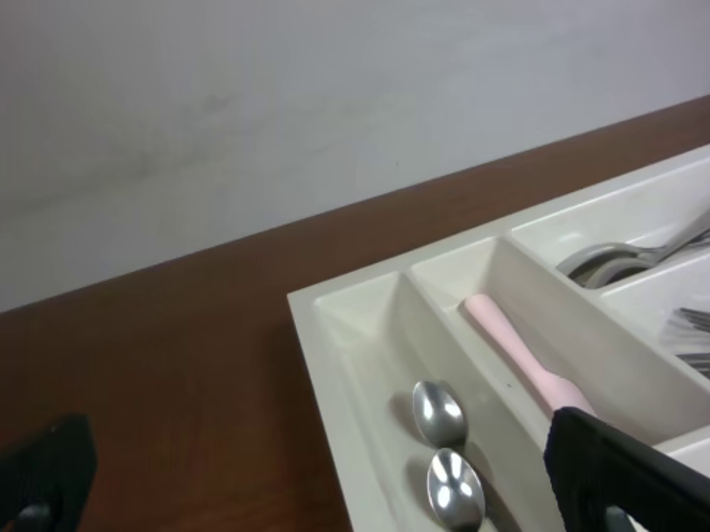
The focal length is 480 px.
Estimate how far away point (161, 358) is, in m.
0.441
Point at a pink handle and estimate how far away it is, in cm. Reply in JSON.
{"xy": [556, 390], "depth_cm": 28.8}
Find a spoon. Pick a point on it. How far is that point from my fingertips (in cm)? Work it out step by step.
Where the fingertips would meet: at (319, 436), depth ≈ 9.5 cm
Spoon: at (456, 489), depth ≈ 23.0 cm
Forward = object depth - fingertip depth = 23.0 - 9.5 = 13.5 cm
Right of the fingertips ≈ 6.4 cm
Down from the fingertips ≈ 7.4 cm
Straight-line distance = √(forward² + right² + down²) = √(13.5² + 6.4² + 7.4²) = 16.7 cm
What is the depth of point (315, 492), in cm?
28.0
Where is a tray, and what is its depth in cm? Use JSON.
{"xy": [389, 334], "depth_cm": 37.3}
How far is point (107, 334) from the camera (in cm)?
50.8
